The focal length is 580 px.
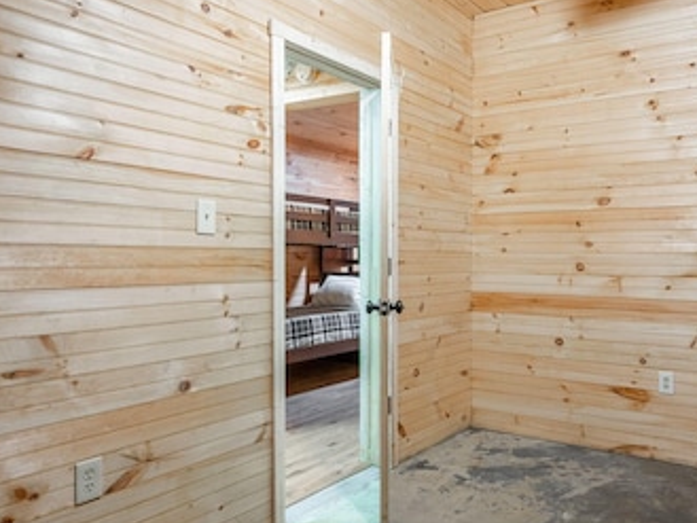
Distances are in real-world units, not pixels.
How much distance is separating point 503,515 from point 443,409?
1.04 metres

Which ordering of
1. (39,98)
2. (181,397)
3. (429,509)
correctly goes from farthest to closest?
(429,509) > (181,397) > (39,98)

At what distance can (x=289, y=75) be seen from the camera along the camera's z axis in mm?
4269

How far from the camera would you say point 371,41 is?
289cm

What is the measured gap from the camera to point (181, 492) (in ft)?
6.97

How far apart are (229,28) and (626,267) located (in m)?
2.34

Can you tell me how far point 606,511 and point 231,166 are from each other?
84.0 inches

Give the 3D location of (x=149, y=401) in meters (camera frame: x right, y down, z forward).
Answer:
(-0.64, 0.46, 2.03)

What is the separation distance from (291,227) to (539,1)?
10.4 ft

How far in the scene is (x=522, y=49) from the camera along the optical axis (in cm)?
346

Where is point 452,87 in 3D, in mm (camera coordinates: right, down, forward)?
(660, -1075, 3491)

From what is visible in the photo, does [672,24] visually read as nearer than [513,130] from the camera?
Yes

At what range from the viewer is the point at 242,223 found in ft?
7.49

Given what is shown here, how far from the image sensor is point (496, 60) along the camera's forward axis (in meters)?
3.57

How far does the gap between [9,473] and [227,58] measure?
151 centimetres

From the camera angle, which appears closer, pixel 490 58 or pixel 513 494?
pixel 513 494

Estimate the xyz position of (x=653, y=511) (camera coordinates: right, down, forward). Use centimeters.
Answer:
(134, 109, 239)

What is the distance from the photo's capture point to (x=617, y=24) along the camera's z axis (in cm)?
309

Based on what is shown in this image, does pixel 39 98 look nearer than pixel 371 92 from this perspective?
Yes

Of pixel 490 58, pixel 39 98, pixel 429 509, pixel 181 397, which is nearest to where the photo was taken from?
pixel 39 98

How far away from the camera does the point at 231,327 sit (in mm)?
2262

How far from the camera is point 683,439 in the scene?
9.48ft

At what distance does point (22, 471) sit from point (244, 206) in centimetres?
109
